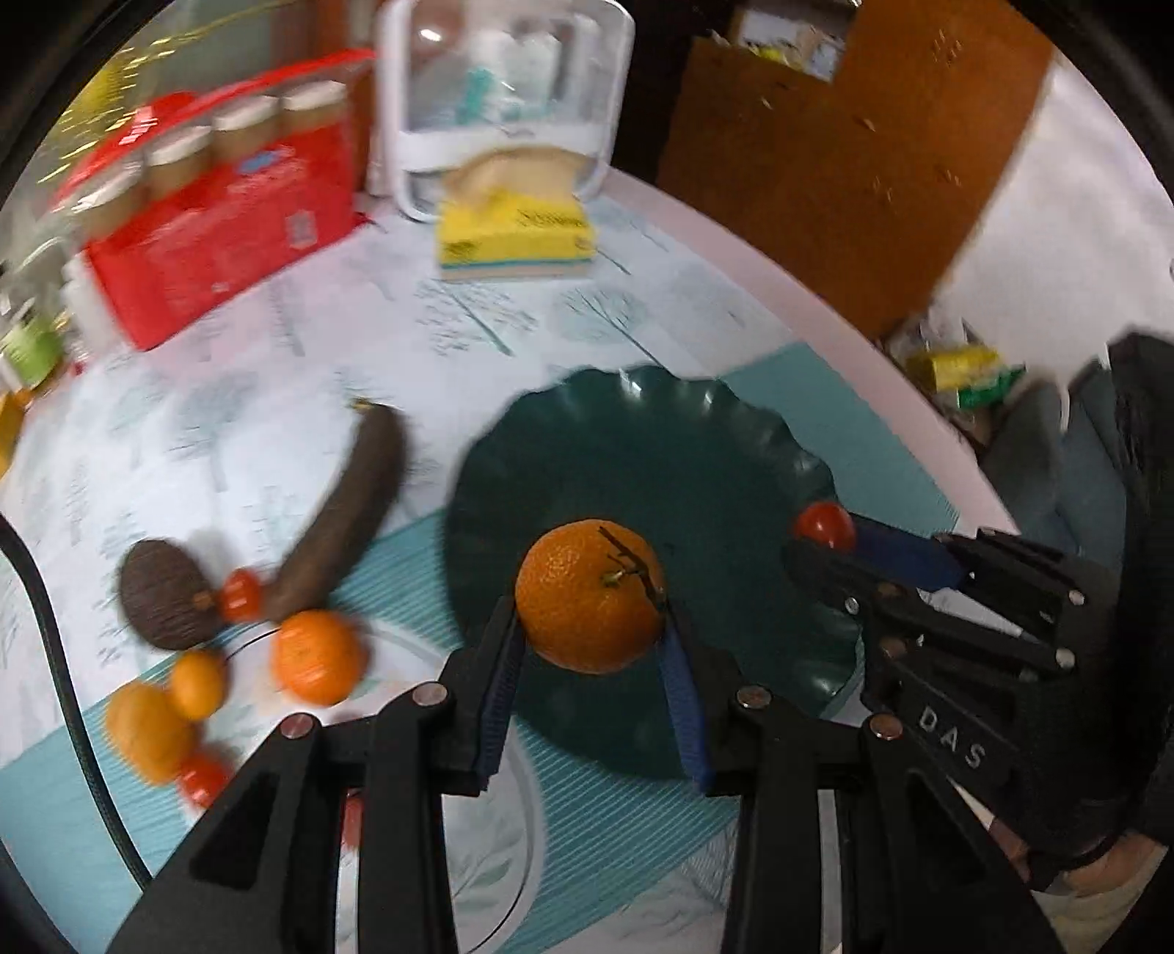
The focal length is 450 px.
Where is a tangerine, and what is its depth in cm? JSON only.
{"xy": [591, 596], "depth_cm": 9.8}
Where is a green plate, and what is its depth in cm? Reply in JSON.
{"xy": [661, 456], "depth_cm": 27.4}
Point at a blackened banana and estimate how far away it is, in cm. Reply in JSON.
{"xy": [343, 514], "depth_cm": 19.7}
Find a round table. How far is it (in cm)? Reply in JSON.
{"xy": [715, 251], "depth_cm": 45.1}
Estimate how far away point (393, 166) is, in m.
0.33
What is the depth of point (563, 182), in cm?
32.9
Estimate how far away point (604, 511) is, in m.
0.25
